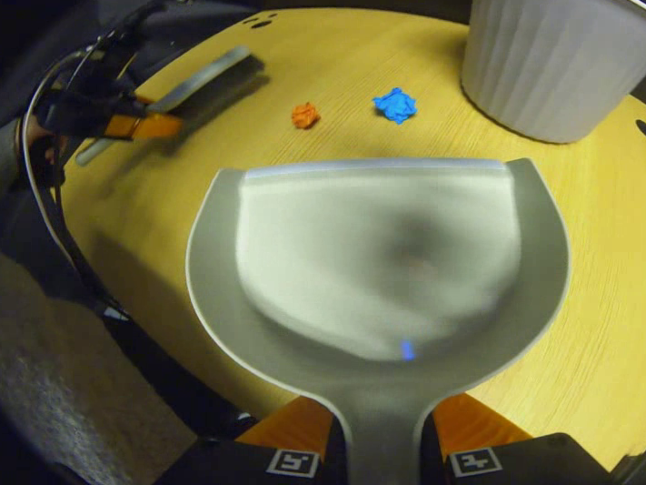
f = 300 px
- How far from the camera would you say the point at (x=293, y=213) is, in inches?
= 7.7
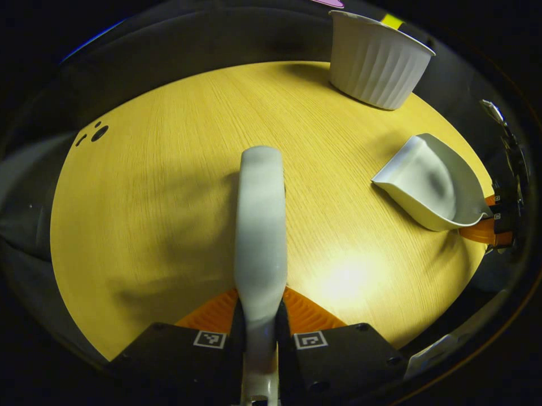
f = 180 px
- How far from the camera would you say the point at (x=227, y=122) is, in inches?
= 9.2
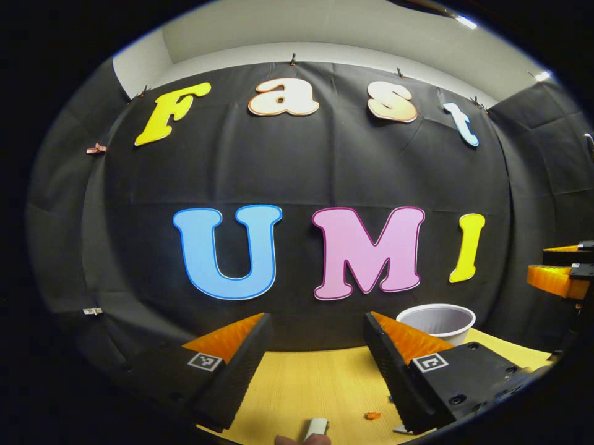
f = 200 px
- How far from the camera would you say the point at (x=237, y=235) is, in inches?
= 19.3
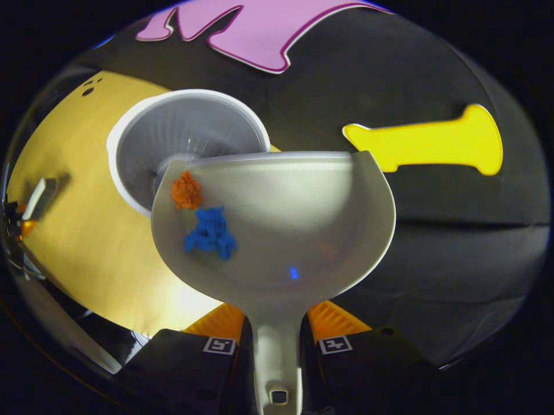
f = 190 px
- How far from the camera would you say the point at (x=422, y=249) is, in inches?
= 17.4
